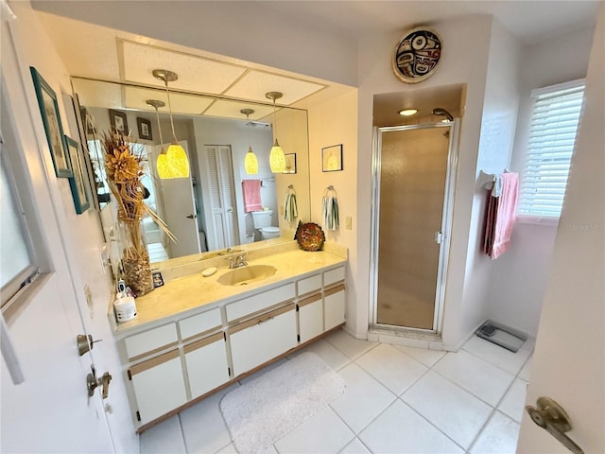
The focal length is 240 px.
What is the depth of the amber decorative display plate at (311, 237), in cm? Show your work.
Endpoints: (294, 236), (325, 236)
Physical span ≈ 32.2 cm
Apparent span = 325 - 294 = 31 px
Distance from the camera = focal length · physical span / apparent span = 240 · 32.2 / 31 = 249.3 cm
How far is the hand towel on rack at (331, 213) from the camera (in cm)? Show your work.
Endpoints: (331, 196), (330, 230)
Physical span ≈ 32.2 cm
Apparent span = √((331 - 330)² + (230 - 196)²) = 34 px
Distance from the camera = focal length · physical span / apparent span = 240 · 32.2 / 34 = 227.3 cm
